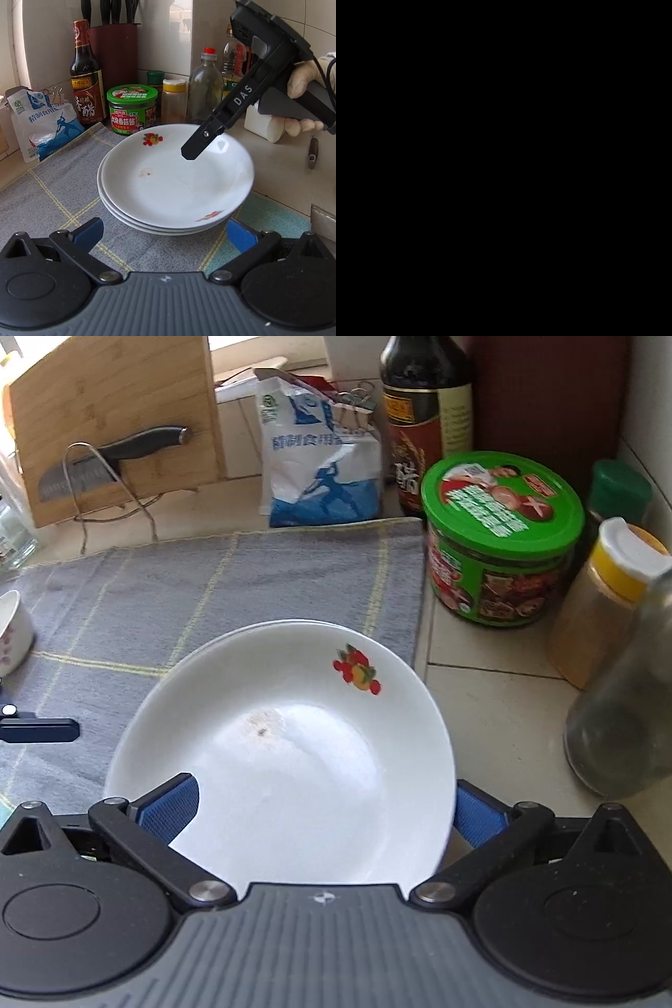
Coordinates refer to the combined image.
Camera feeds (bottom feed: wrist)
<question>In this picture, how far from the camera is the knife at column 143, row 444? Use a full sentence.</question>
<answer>The estimated depth of the knife at column 143, row 444 from the camera is 0.296 meters.</answer>
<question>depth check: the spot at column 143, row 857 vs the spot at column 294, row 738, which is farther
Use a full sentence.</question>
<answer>Of the spot at column 143, row 857 and the spot at column 294, row 738, the camera is farther from the spot at column 294, row 738.</answer>
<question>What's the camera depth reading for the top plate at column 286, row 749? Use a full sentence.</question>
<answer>The z-distance from the camera to the top plate at column 286, row 749 is 0.169 meters.</answer>
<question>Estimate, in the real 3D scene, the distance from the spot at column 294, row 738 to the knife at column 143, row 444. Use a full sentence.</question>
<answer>The segment joining the spot at column 294, row 738 and the knife at column 143, row 444 has a length of 0.334 meters.</answer>
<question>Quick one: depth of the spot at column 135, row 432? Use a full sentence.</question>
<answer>The spot at column 135, row 432 appears at a camera distance of 0.305 meters.</answer>
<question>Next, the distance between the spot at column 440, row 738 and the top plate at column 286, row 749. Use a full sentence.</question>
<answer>The distance from the spot at column 440, row 738 to the top plate at column 286, row 749 is 0.071 meters.</answer>
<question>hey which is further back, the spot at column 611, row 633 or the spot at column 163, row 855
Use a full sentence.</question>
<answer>Seen from the camera, of the spot at column 611, row 633 and the spot at column 163, row 855 the further one is the spot at column 611, row 633.</answer>
